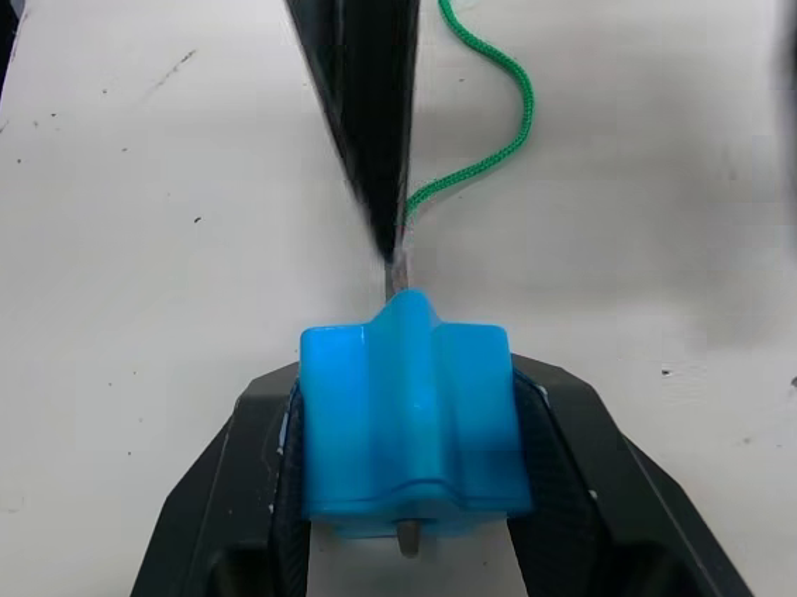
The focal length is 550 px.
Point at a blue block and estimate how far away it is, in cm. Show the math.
Location: (410, 430)
Endpoints: (410, 290), (418, 518)
Size in the image = √((418 - 410)² + (518 - 290)²) = 228 px
Actual size ≈ 3.1 cm
Distance = focal length · actual size / size in the image = 550 · 3.1 / 228 = 7.5 cm
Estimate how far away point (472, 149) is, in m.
0.125
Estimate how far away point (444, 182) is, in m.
0.120
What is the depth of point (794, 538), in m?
0.090
